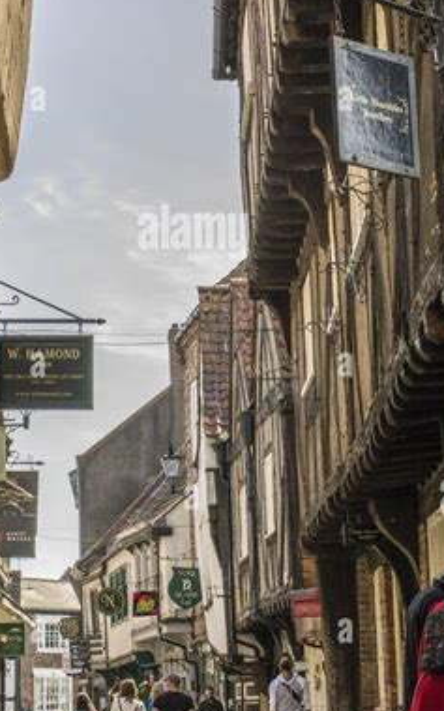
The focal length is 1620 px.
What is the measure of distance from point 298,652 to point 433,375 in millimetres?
17051

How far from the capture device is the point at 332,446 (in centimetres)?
1484

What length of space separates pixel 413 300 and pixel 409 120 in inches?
45.0

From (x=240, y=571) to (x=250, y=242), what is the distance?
46.8 feet

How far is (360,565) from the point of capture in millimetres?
16866

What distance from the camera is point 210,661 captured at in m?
39.7

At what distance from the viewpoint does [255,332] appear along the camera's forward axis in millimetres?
27182

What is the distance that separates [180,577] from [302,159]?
883 inches

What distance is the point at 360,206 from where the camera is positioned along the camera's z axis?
1248 centimetres

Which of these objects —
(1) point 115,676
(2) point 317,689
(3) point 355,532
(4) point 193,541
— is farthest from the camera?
(1) point 115,676

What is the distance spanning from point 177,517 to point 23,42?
1162 inches

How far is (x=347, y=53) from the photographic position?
834 centimetres

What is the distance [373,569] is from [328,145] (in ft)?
15.7

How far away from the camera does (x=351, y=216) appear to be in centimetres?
1302

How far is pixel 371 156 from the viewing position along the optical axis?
8.25m

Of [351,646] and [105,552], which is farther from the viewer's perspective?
[105,552]

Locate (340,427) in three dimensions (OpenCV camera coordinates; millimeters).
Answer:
(1036, 631, 14276)

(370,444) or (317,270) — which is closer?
(370,444)

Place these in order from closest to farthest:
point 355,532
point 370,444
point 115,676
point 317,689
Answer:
point 370,444 → point 355,532 → point 317,689 → point 115,676

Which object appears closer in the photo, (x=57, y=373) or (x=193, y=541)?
(x=57, y=373)

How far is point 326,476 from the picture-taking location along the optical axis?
1539 cm

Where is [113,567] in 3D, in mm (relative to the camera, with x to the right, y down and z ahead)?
(-3500, 6834, 52412)

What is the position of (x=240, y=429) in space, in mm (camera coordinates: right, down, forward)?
(362, 1429, 31455)
